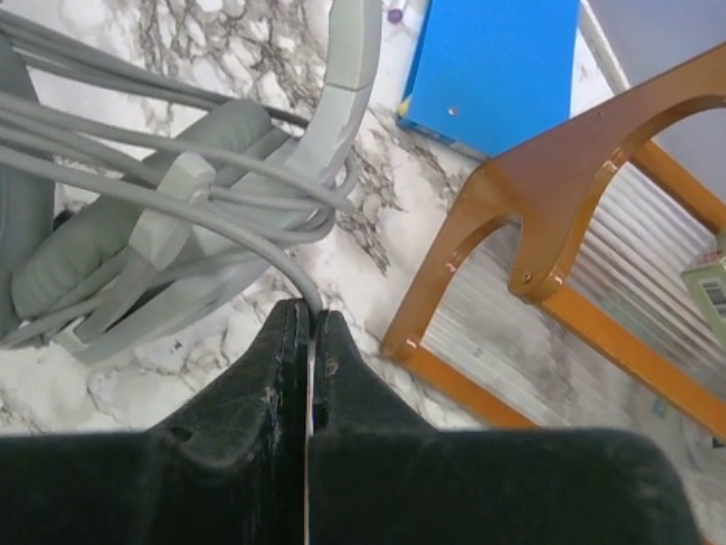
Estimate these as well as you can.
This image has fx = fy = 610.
The z-distance from the camera to the surface at <424, 107> is 19.8 inches.
The picture puts the surface at <177, 238> at a depth of 6.0 inches.
From the camera's viewpoint, the closer of the surface at <559, 345> and the surface at <331, 253> is the surface at <331, 253>.
The distance separating the surface at <490, 409> and the surface at <542, 6> is roughly 15.3 inches.
Between the surface at <304, 81> and the surface at <559, 345>, the distance is 12.5 inches.
